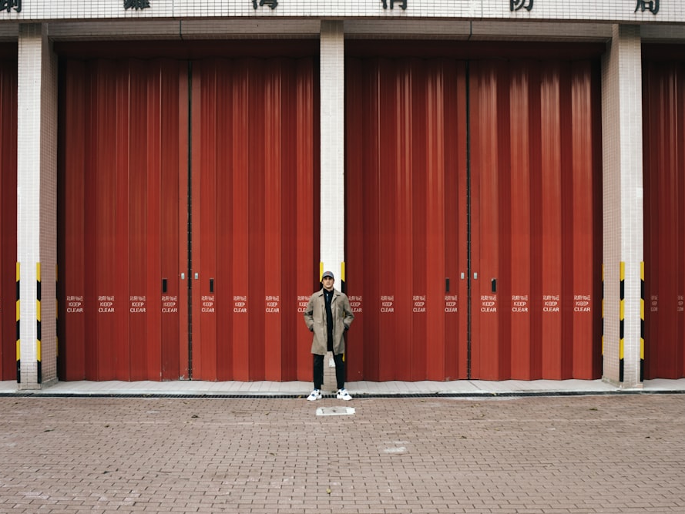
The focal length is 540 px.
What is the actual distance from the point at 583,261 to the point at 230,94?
6.68 metres

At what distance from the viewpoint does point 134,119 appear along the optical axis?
29.9 ft

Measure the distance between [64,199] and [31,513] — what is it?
6075mm

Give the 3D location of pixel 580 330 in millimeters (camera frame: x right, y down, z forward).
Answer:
(4048, 1246, 9231)

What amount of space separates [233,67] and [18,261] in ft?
15.4

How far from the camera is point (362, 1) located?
8214 mm

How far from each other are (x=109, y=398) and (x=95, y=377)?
1.21 m

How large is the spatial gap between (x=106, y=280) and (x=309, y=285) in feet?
11.3

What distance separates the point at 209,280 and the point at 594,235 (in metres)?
6.61

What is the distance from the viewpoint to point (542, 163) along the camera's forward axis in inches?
366

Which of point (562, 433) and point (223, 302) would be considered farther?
point (223, 302)

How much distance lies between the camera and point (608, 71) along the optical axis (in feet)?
29.7

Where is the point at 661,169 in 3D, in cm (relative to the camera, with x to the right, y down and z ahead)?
(551, -152, 941)

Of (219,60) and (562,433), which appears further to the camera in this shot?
(219,60)

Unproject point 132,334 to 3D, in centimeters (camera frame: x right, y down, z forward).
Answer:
(-355, 132, 900)

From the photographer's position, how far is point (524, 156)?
9.29 metres

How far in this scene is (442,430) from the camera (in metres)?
6.47

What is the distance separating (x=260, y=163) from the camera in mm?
9092

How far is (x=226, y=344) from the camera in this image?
9.00 m

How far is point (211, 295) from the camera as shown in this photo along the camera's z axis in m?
9.01
